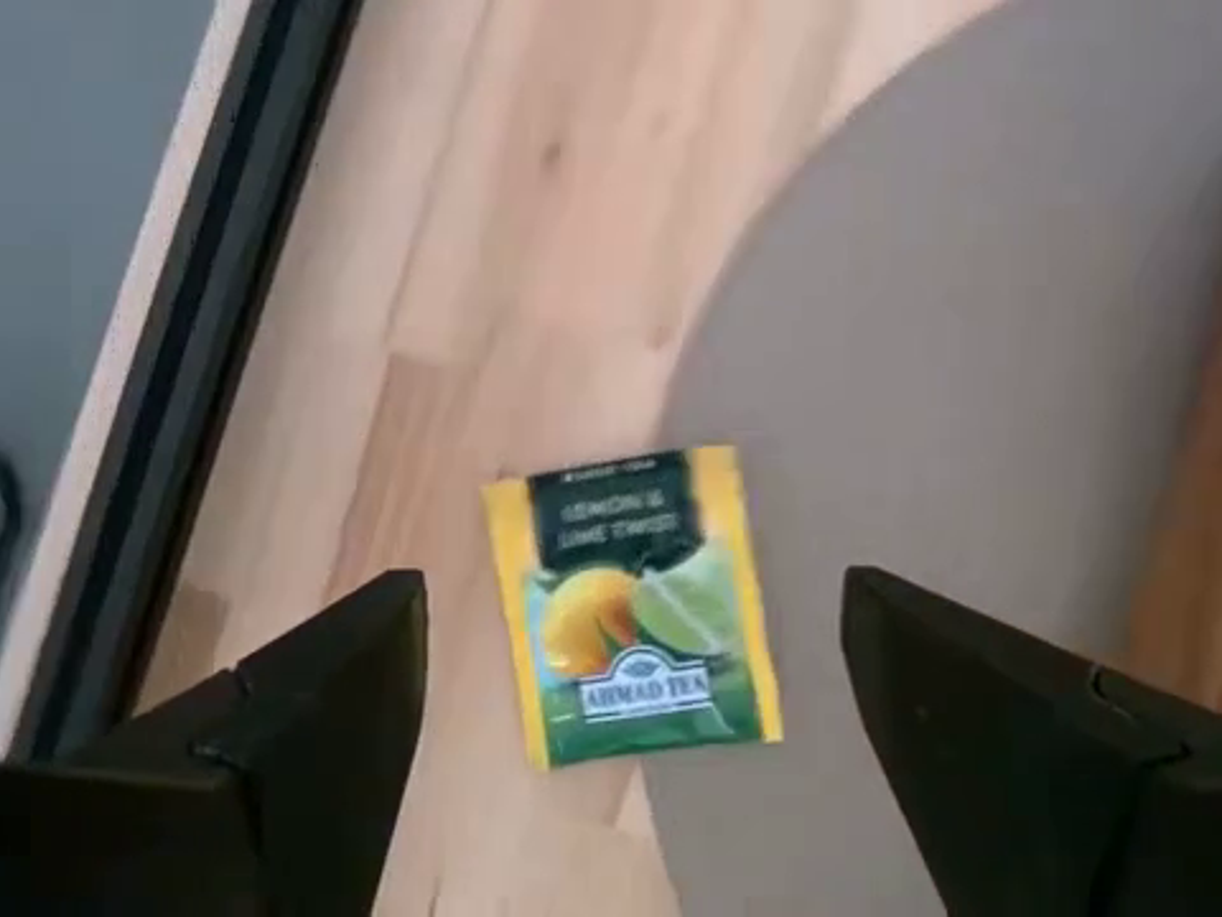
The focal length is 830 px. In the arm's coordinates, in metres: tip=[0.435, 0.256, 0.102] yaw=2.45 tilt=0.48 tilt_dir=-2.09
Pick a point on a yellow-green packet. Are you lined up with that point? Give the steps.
Yellow-green packet: at (619, 533)
Going straight down, the gripper lands at: (644, 591)
Error right in the image ~ -0.006 m
Error up in the image ~ 0.014 m
Image right, in the arm's axes = (cos(yaw), sin(yaw)) = (cos(2.45), sin(2.45)) = (-0.770, 0.638)
Image up, in the arm's axes = (-sin(yaw), cos(yaw)) = (-0.638, -0.770)
Move = error right * image right + error up * image up = -0.006 * (-0.770, 0.638) + 0.014 * (-0.638, -0.770) = (-0.004, -0.015) m
New position = tip + move = (0.435, 0.256) + (-0.004, -0.015) = (0.431, 0.241) m
Length of the move = sqrt((-0.004)**2 + (-0.015)**2) = 0.016 m
Lined up (within 0.02 m)? 0.016 < 0.02, so yes
